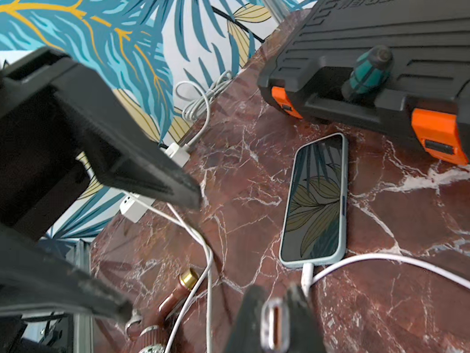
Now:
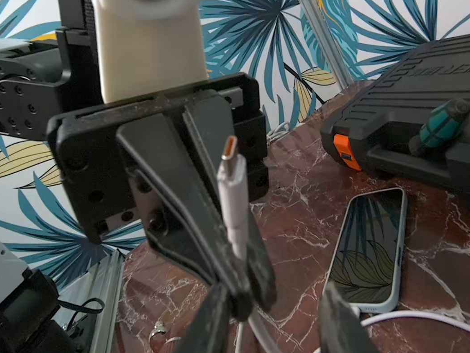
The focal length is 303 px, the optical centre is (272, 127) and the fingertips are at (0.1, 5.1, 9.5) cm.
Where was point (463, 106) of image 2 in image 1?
[385, 53]
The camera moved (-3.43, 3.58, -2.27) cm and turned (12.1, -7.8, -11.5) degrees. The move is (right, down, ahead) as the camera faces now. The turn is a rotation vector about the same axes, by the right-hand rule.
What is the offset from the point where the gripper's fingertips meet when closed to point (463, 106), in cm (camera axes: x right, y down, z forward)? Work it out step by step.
Same point in image 1: (385, 53)
Lens distortion: small, but non-square pixels can throw off triangulation
Depth by eye ≈ 26.5 cm
Right of the camera ≈ 16.8 cm
Down from the camera ≈ -1.7 cm
Offset = (right, down, depth) − fingertips = (16.8, -1.7, 26.5) − (0.1, 5.1, 9.5) = (16.7, -6.8, 17.0) cm
If I closed now, would that point be between the fingertips? no
